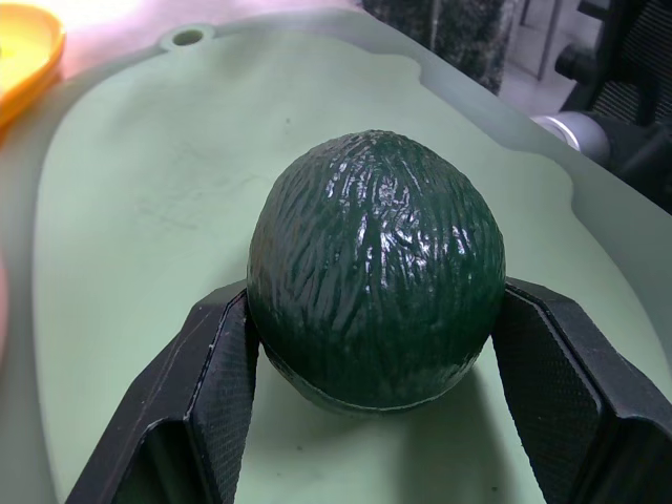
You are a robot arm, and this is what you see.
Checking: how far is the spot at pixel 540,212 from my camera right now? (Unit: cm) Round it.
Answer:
~14 cm
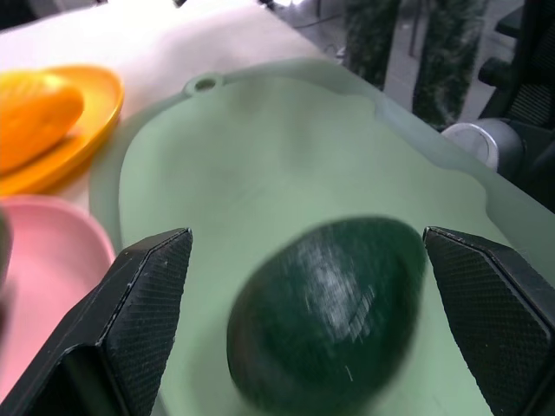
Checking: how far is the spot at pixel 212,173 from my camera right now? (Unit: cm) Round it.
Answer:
~21 cm
